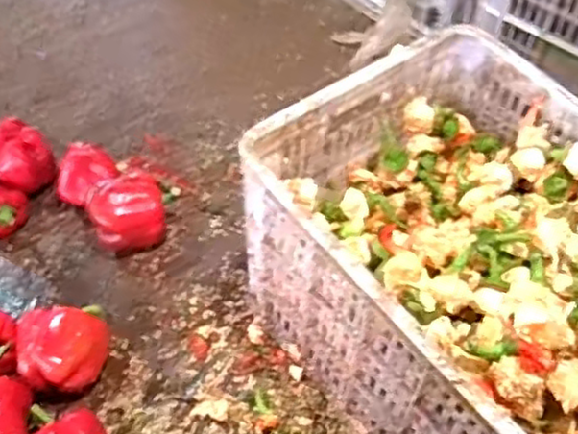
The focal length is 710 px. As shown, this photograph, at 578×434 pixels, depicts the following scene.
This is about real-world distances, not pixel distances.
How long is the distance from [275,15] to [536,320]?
86.8cm

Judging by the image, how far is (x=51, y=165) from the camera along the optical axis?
1.05m

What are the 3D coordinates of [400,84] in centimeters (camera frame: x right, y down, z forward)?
(13.3, -15.2, 85.5)

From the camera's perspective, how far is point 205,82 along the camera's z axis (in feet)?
4.03

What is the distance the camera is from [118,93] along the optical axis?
122.0cm

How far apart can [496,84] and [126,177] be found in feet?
1.64

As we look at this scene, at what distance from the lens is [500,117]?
0.88 m

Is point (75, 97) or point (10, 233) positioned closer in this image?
point (10, 233)

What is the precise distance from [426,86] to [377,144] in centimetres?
9.1

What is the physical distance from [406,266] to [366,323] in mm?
69

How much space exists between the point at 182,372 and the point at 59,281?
227 millimetres

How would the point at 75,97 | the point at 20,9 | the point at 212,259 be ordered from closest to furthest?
1. the point at 212,259
2. the point at 75,97
3. the point at 20,9

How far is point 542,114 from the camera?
814 millimetres

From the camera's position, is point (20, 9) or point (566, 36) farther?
point (20, 9)

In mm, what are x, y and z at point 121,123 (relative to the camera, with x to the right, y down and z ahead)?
(-267, -145, 1177)

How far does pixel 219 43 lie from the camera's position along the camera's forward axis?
50.26 inches

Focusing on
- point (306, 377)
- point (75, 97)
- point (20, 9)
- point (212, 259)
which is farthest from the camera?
point (20, 9)

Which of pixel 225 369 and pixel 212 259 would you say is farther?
pixel 212 259

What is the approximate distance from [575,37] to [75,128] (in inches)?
29.74

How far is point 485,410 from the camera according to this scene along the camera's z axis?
0.56 m

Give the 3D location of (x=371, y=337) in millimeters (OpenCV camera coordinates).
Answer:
(83, 121, 697)

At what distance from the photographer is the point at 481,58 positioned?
86.2 centimetres

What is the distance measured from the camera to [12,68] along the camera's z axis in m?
1.25
